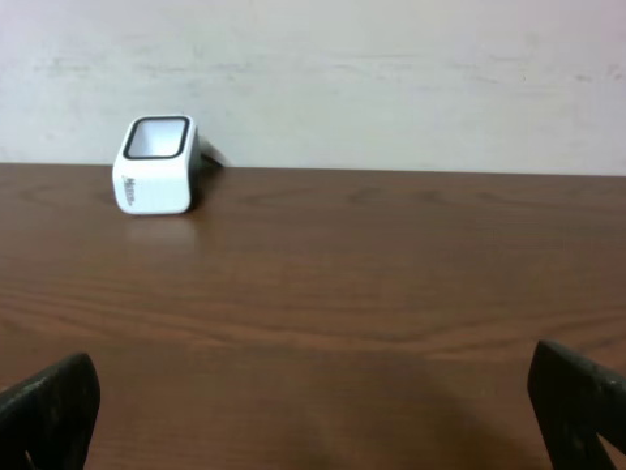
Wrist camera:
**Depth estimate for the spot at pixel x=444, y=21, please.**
50.9 centimeters from the camera.

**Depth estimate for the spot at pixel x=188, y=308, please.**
36.2 centimeters from the camera.

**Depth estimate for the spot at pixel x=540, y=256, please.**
41.9 centimeters from the camera.

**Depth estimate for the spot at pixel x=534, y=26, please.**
50.5 centimeters from the camera.

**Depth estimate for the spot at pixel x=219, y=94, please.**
57.4 centimeters from the camera.

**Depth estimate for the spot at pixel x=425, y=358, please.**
31.2 centimeters from the camera.

